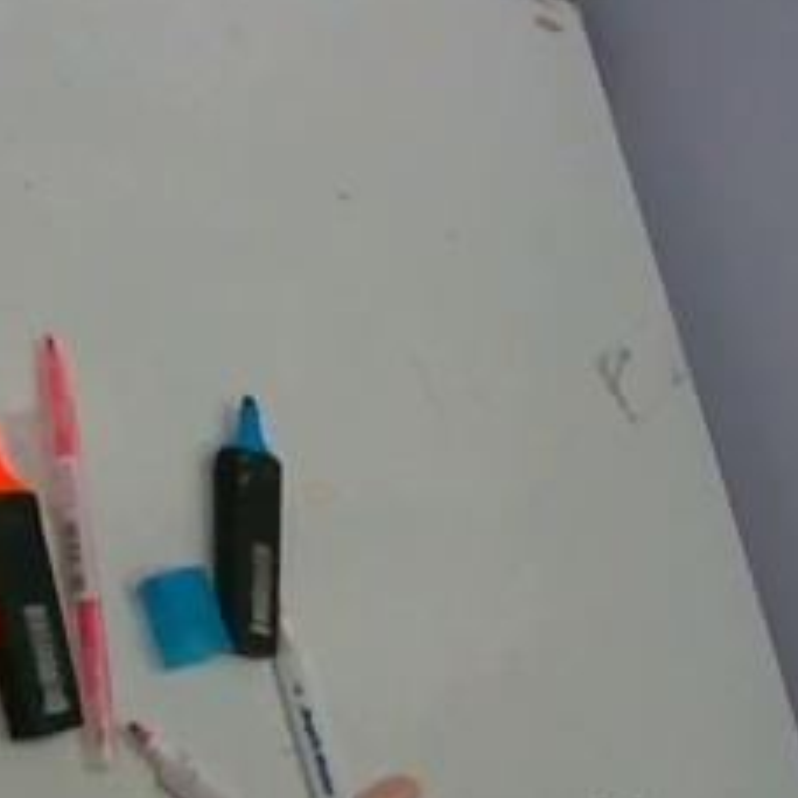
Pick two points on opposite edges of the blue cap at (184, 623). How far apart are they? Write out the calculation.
Actual span ≈ 3.2 cm
Opposite edges: (168, 568), (196, 662)
Apparent span = √((196 - 168)² + (662 - 568)²) = 98 px
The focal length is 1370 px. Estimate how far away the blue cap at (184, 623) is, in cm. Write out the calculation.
Depth = focal length · actual span / apparent span = 1370 · 3.2 / 98 = 44.7 cm
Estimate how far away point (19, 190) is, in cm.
46.7
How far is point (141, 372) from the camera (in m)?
0.484
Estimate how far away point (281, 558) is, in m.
0.508
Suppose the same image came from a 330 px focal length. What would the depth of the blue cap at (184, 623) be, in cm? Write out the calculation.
Depth = focal length · actual span / apparent span = 330 · 3.2 / 98 = 10.8 cm
